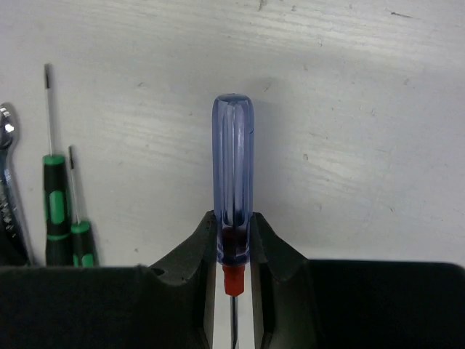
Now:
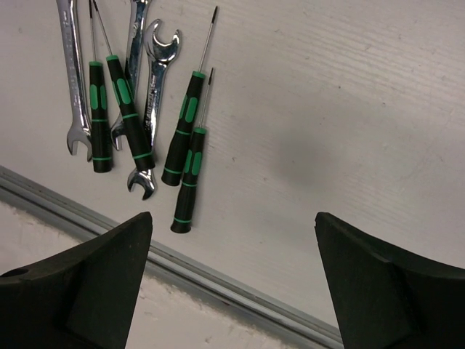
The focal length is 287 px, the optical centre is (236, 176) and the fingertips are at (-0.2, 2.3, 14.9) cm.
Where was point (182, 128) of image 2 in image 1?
[53, 231]
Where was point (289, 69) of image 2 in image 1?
[171, 131]
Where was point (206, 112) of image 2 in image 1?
[82, 201]
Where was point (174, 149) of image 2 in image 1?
[52, 260]
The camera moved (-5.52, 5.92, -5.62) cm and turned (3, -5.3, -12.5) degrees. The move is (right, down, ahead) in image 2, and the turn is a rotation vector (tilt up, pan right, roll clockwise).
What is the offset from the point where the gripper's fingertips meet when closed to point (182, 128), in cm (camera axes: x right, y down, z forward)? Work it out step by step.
In image 1: (53, 231)
Lens distortion: small
With the camera's turn undone = (53, 231) rotated by (-3, 5.3, 12.5) degrees = (78, 207)
Shift in x = 78 - 182 = -104 px
Pixels from centre = 78 - 236 = -158 px
Depth = (focal length * move right - pixels from centre * move ahead) / shift = (287 * (-5.52) - (-158) * (-5.62)) / (-104) = (-1584.24 - 887.96) / (-104) = -2472.2 / (-104) = 23.8 cm
Right of the camera = (x - centre x) * depth / focal length = (182 - 236) * 23.8 / 287 = -4.5 cm
Down from the camera = (y - centre y) * depth / focal length = (128 - 176) * 23.8 / 287 = -4.0 cm
Offset = (right, down, depth) - fingertips = (-4.5, -4.0, 23.8) - (-0.2, 2.3, 14.9) = (-4.3, -6.3, 8.9) cm
Would closing now pinch that exact spot? no
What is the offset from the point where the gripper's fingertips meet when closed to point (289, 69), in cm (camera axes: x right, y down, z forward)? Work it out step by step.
In image 1: (171, 131)
Lens distortion: small
With the camera's turn undone = (171, 131) rotated by (-3, 5.3, 12.5) degrees = (208, 137)
Shift in x = 208 - 289 = -81 px
Pixels from centre = 208 - 236 = -28 px
Depth = (focal length * move right - pixels from centre * move ahead) / shift = (287 * (-5.52) - (-28) * (-5.62)) / (-81) = (-1584.24 - 157.36) / (-81) = -1741.6 / (-81) = 21.5 cm
Right of the camera = (x - centre x) * depth / focal length = (289 - 236) * 21.5 / 287 = 4.0 cm
Down from the camera = (y - centre y) * depth / focal length = (69 - 176) * 21.5 / 287 = -8.0 cm
Offset = (right, down, depth) - fingertips = (4.0, -8.0, 21.5) - (-0.2, 2.3, 14.9) = (4.2, -10.3, 6.6) cm
Would closing now pinch that exact spot? no
